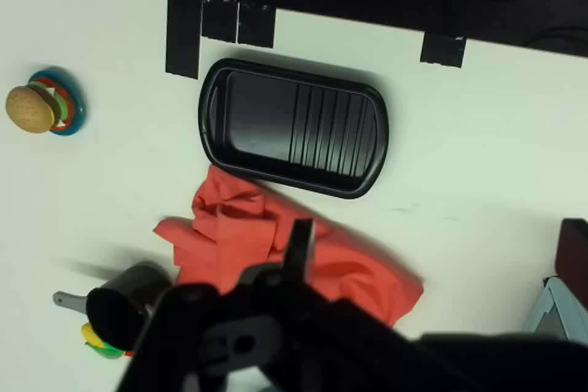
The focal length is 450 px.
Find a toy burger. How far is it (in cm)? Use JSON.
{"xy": [43, 103], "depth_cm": 63.2}
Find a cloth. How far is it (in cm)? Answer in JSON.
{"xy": [344, 257], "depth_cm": 62.4}
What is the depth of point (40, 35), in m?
0.652
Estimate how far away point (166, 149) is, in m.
0.667
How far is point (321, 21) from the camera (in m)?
0.559
